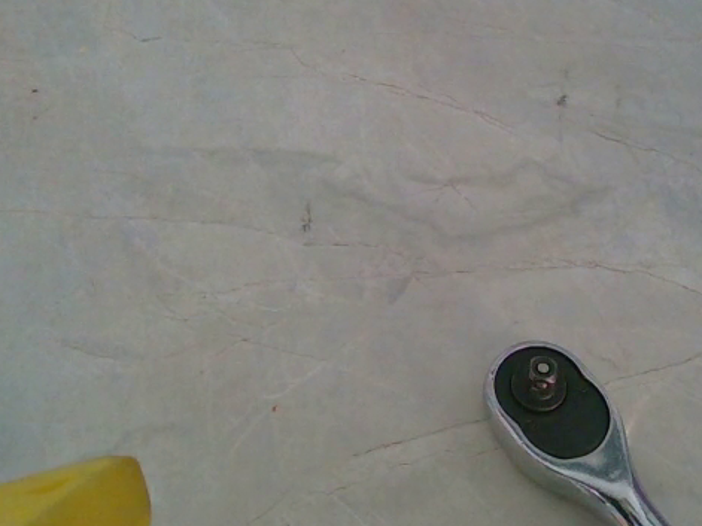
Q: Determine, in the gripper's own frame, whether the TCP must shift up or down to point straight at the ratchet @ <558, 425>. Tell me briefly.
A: Move the gripper down.
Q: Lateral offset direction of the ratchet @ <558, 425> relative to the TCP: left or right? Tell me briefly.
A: I'd say right.
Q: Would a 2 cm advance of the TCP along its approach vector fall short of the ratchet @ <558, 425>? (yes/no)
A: Yes
